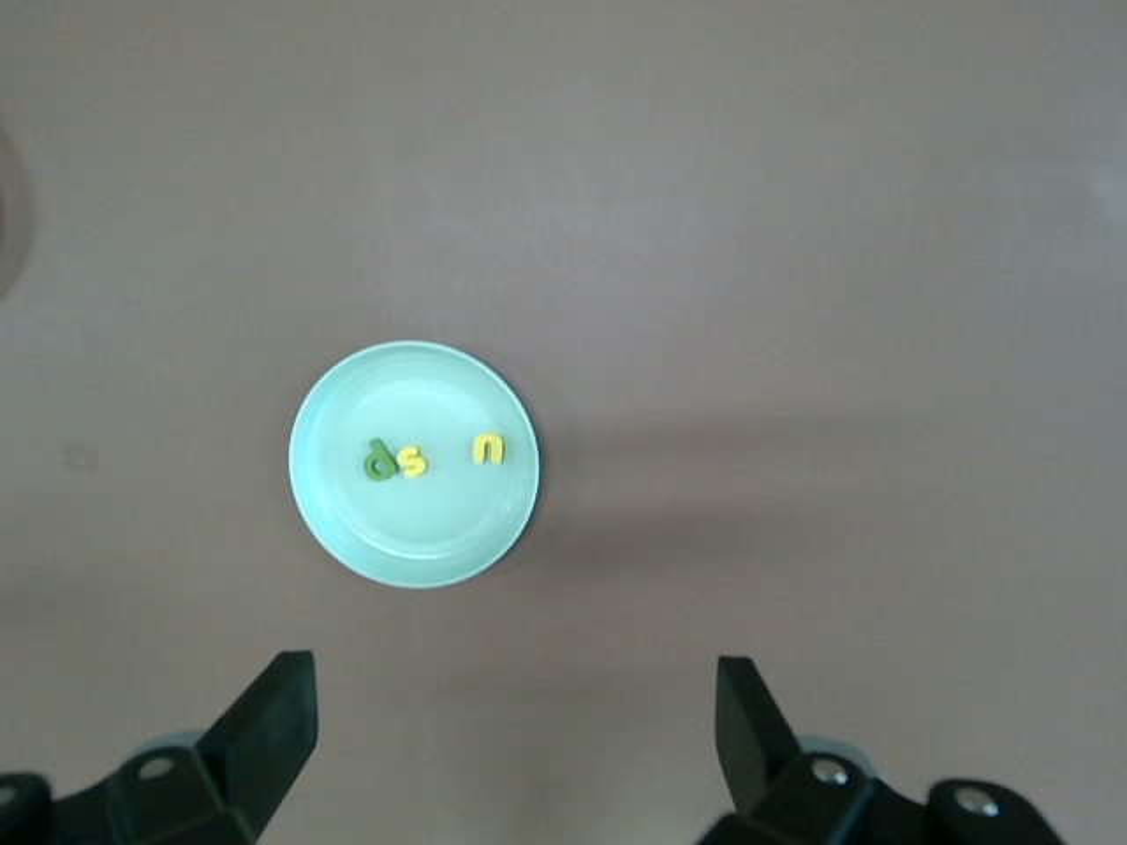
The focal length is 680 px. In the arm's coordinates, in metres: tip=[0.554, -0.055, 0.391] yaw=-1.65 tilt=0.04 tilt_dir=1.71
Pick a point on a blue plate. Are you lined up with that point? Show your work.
Blue plate: at (412, 440)
Where the gripper would land: (571, 437)
Gap right in the picture ≈ -0.128 m
Gap up in the picture ≈ -0.001 m
Picture right, in the arm's axes = (cos(yaw), sin(yaw)) = (cos(-1.65), sin(-1.65)) = (-0.079, -0.997)
Picture up, in the arm's axes = (-sin(yaw), cos(yaw)) = (0.997, -0.079)
Move = gap right · picture right + gap up · picture up = -0.128 · (-0.079, -0.997) + (-0.001) · (0.997, -0.079) = (0.009, 0.128) m
Target = tip + move = (0.554, -0.055) + (0.009, 0.128) = (0.563, 0.073) m
Distance to move = √(0.009² + 0.128²) = 0.128 m
Lined up (within 0.02 m)? 0.128 ≥ 0.02, so no
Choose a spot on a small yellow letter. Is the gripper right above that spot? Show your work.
Small yellow letter: at (486, 440)
Where the gripper would land: (571, 437)
Gap right in the picture ≈ -0.067 m
Gap up in the picture ≈ -0.001 m
Picture right, in the arm's axes = (cos(yaw), sin(yaw)) = (cos(-1.65), sin(-1.65)) = (-0.079, -0.997)
Picture up, in the arm's axes = (-sin(yaw), cos(yaw)) = (0.997, -0.079)
Move = gap right · picture right + gap up · picture up = -0.067 · (-0.079, -0.997) + (-0.001) · (0.997, -0.079) = (0.004, 0.067) m
Target = tip + move = (0.554, -0.055) + (0.004, 0.067) = (0.558, 0.012) m
Distance to move = √(0.004² + 0.067²) = 0.067 m
Lined up (within 0.02 m)? 0.067 ≥ 0.02, so no
